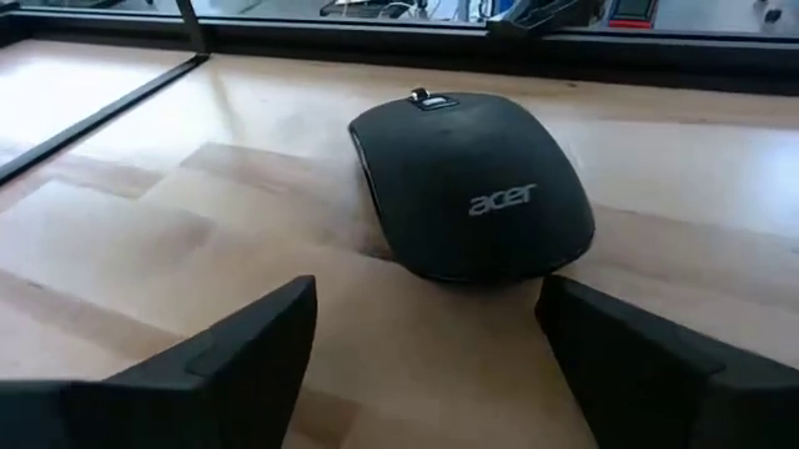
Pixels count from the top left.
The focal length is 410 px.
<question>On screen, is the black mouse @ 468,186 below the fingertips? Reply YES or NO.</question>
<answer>NO.</answer>
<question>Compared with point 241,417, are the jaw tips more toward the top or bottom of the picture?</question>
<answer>The jaw tips are closer to the top edge than point 241,417.</answer>
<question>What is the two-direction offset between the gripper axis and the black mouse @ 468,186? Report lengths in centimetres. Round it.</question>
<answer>It's 1 cm right and 2 cm up.</answer>
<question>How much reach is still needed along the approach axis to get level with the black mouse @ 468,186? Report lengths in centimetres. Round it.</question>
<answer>Estimated 3 cm.</answer>
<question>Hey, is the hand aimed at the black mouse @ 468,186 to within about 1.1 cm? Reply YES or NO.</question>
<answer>NO.</answer>
